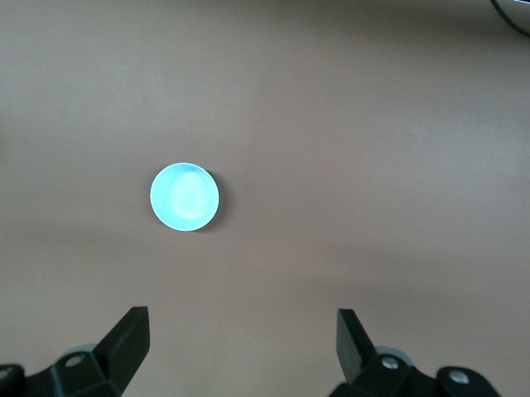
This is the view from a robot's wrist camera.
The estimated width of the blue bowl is 121 mm.
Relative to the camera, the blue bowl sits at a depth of 595 mm.
